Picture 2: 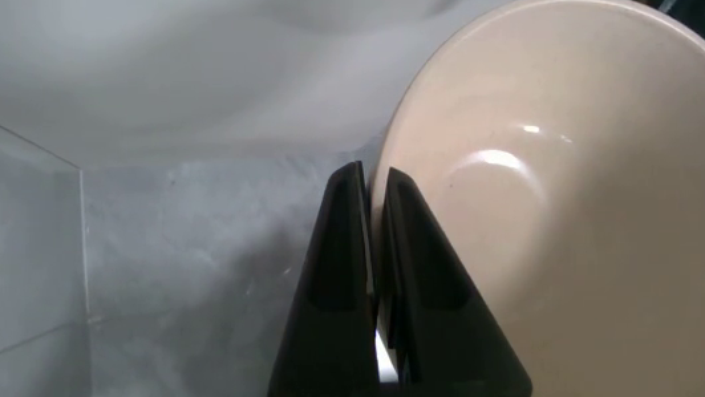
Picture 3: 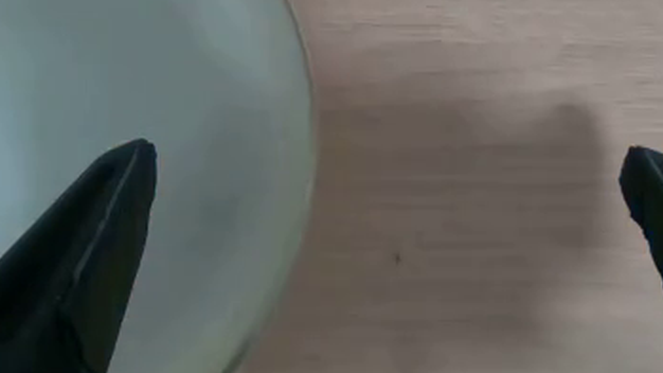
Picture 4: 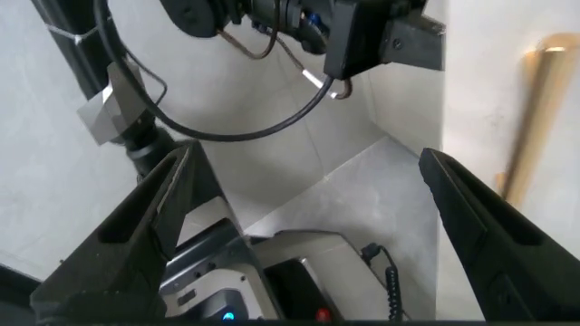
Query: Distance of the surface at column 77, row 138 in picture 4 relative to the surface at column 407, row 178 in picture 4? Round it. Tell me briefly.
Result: approx 0.86 m
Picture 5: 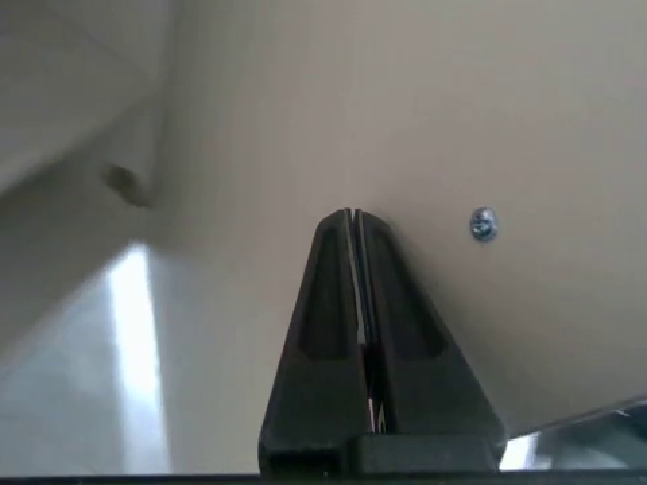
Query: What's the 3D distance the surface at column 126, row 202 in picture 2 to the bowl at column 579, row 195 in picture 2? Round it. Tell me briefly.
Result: Just about 0.68 m.
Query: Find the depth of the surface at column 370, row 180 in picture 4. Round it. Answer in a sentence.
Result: The surface at column 370, row 180 in picture 4 sits about 0.95 m away.
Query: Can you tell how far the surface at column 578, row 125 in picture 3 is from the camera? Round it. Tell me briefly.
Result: About 0.14 m from the camera.
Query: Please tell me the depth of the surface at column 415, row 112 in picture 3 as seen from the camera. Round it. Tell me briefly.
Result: Roughly 0.15 m.
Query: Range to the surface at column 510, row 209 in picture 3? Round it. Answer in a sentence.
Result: I'd estimate 0.14 m.
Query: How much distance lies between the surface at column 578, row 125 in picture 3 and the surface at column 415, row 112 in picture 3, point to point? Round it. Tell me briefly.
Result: ~0.04 m
